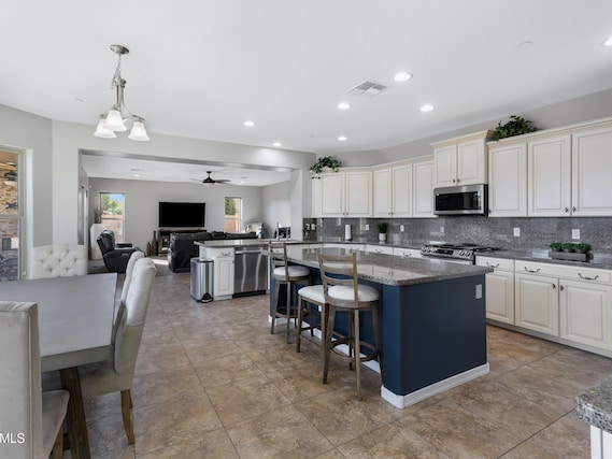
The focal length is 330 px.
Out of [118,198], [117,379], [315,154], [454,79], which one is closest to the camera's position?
[117,379]

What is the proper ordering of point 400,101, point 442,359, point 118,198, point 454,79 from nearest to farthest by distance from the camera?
point 442,359 → point 454,79 → point 400,101 → point 118,198

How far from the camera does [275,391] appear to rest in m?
2.42

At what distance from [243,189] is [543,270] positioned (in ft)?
33.4

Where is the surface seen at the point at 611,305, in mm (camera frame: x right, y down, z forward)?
(2700, 678, 3037)

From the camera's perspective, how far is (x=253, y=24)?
2252mm

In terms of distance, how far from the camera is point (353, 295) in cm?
239

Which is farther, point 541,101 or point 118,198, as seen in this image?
point 118,198

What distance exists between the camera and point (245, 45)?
252 cm

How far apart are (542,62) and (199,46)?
2.86 meters

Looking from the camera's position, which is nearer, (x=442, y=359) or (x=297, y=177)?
(x=442, y=359)

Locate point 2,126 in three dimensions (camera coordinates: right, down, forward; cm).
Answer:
(-346, -118, 361)

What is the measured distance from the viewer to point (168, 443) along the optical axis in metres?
1.84

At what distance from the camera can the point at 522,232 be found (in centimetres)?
423

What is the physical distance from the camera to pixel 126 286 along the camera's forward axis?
2.51 m

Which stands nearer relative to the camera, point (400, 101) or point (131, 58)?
point (131, 58)

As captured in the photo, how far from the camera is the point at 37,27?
222 centimetres

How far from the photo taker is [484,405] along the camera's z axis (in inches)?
90.1

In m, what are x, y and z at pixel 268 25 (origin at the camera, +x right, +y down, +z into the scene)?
(-0.26, -1.41, 2.27)

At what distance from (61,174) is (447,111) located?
16.5ft

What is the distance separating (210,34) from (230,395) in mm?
2618

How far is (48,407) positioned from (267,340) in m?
2.25

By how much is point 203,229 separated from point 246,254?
21.4 ft
